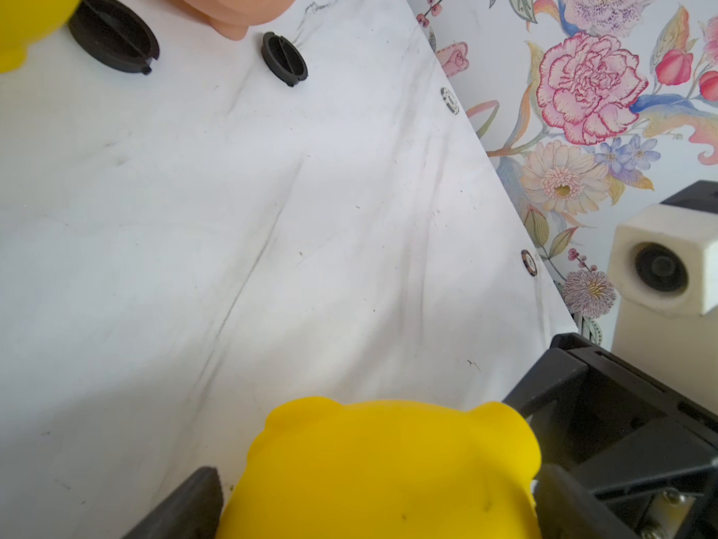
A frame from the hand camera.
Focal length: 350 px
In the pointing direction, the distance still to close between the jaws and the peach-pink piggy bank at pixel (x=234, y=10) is 16cm.
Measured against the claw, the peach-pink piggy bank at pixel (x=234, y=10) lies left.
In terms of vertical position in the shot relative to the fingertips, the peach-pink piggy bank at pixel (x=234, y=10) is further up.
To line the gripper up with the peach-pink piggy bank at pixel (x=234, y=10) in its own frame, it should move 8cm left and 13cm up.
